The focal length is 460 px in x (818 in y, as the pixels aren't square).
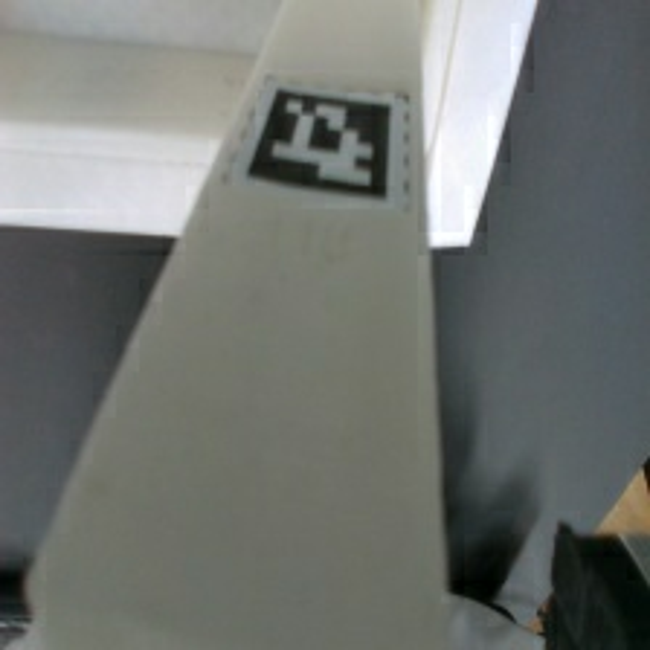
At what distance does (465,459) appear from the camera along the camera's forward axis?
0.319 metres

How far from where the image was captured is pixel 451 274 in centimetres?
22.6

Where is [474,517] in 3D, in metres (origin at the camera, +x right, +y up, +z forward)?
(0.114, -0.088, 0.363)

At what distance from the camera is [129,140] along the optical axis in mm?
148

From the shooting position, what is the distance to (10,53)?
155 mm

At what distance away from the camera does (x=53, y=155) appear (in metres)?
0.150

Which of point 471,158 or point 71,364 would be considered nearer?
point 471,158

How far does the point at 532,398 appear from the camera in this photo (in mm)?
281

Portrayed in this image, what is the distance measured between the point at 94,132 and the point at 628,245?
22.8 centimetres

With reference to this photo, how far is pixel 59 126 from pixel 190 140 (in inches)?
1.60

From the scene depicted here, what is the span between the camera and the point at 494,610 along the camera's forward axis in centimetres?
42.5

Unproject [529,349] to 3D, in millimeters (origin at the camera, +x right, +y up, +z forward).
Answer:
(112, -9, 257)

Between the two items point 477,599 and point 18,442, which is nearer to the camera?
point 18,442

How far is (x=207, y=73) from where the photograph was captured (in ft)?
0.516

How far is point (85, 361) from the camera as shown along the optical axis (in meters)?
0.259

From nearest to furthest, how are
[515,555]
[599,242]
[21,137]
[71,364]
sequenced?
[21,137]
[599,242]
[71,364]
[515,555]

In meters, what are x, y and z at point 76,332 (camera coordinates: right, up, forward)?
(-0.135, -0.004, 0.246)

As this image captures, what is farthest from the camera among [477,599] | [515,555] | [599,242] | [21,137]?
[477,599]

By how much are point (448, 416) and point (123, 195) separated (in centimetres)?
20.6

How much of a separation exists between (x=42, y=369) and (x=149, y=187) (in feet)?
0.503

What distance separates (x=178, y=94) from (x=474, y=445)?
0.233m

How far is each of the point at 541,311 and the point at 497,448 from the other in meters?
0.086
